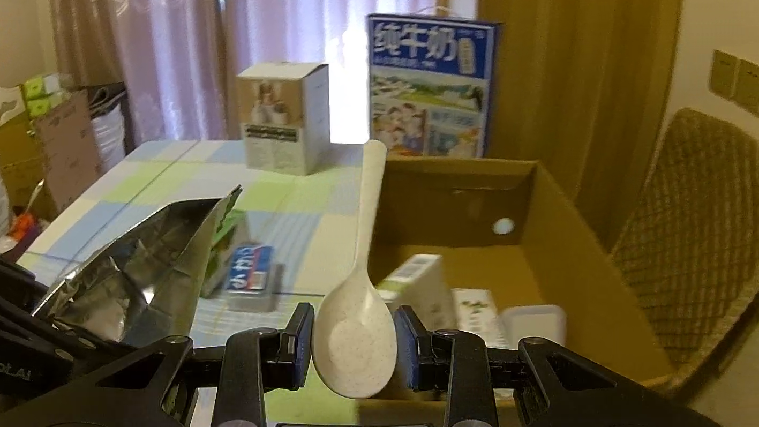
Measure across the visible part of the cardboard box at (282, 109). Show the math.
True size ≈ 20.4 cm
Opposite edges: (281, 62), (285, 172)
Size in the image = √((285 - 281)² + (172 - 62)²) = 110 px
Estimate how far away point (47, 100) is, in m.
1.193
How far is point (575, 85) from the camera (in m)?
0.733
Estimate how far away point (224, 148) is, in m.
0.840
